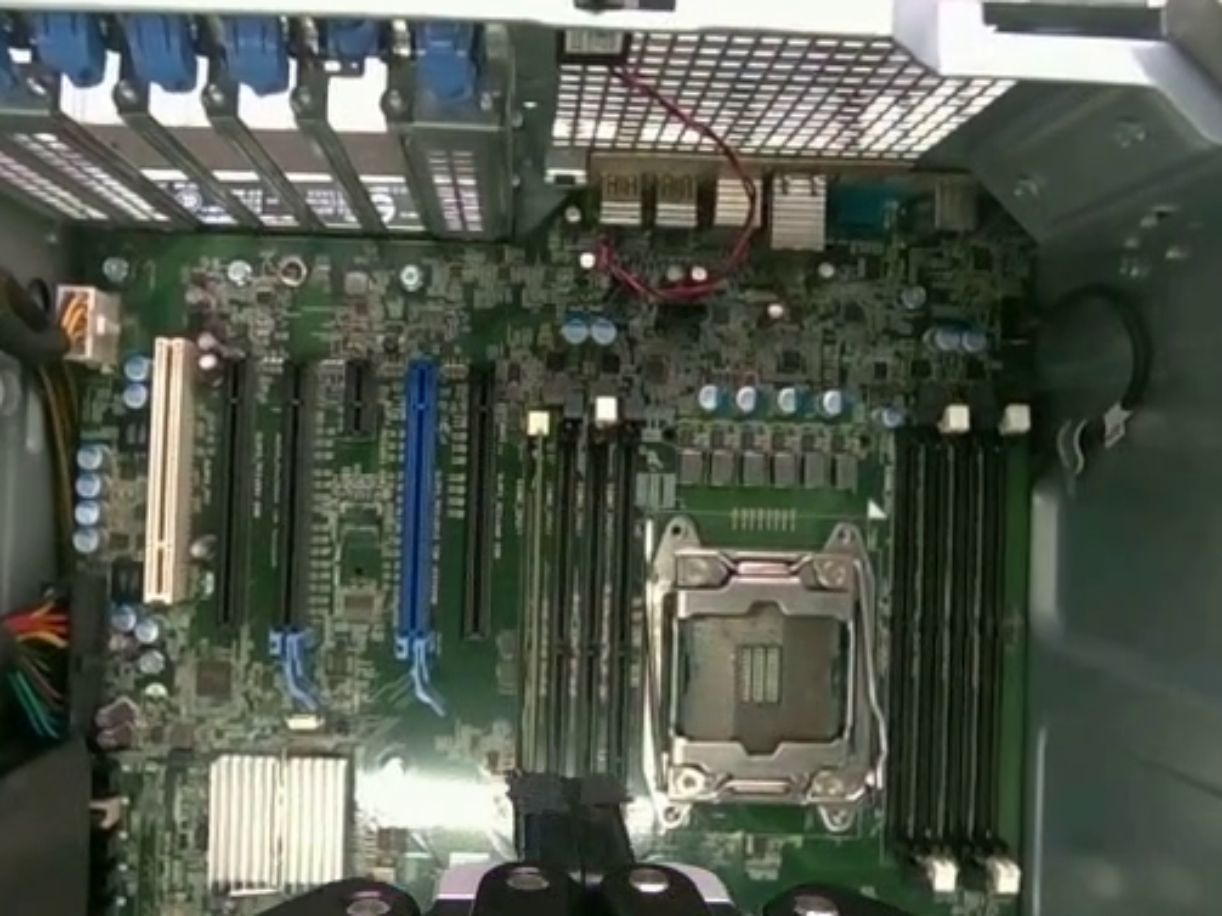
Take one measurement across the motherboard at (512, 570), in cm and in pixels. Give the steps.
Actual size ≈ 30.8 cm
Edge pixels: (108, 577), (1024, 562)
Size in the image = √((1024 - 108)² + (577 - 562)²) = 916 px
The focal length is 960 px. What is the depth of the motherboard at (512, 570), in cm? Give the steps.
Depth = focal length × actual size / size in the image = 960 × 30.8 / 916 = 32.3 cm
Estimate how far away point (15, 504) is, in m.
0.298
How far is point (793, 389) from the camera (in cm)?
31.7
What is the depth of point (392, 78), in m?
0.215
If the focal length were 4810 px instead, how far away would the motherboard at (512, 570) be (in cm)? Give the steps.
Depth = focal length × actual size / size in the image = 4810 × 30.8 / 916 = 161.7 cm
